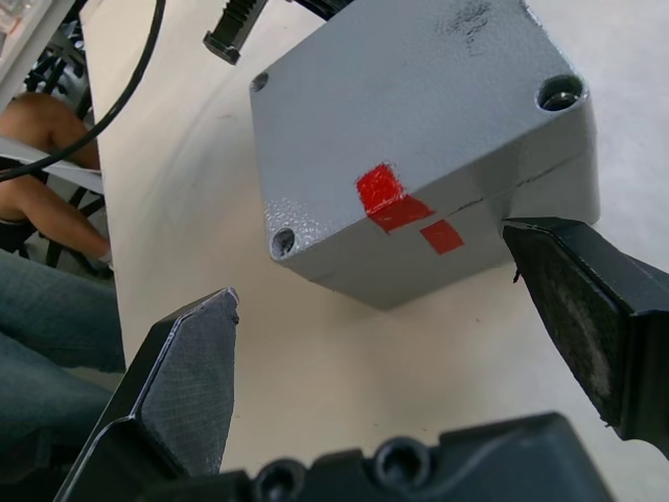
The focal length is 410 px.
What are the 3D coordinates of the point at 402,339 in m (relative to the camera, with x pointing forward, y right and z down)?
(0.145, 0.024, 0.033)

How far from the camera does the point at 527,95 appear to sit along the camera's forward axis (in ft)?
0.281

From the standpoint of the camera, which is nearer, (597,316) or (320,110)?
(597,316)

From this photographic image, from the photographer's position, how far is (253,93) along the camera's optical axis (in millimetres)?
151

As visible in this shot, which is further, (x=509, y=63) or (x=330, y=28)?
(x=330, y=28)

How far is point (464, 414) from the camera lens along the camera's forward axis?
125 mm

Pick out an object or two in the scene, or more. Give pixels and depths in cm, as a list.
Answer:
- lid (418, 114): 10.2 cm

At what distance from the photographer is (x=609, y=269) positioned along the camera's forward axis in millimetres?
67

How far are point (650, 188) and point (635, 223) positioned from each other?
0.040ft

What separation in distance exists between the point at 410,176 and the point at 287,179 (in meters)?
0.041

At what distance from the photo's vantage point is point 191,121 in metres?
0.306

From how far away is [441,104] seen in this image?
99 millimetres

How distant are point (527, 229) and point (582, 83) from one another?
0.098ft

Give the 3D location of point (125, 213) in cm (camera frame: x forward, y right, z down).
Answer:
(30.9, -15.9, -2.4)

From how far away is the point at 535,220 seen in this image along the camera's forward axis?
0.088 meters

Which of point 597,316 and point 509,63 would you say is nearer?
point 597,316

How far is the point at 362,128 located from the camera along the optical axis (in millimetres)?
111

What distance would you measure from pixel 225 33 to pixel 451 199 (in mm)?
129
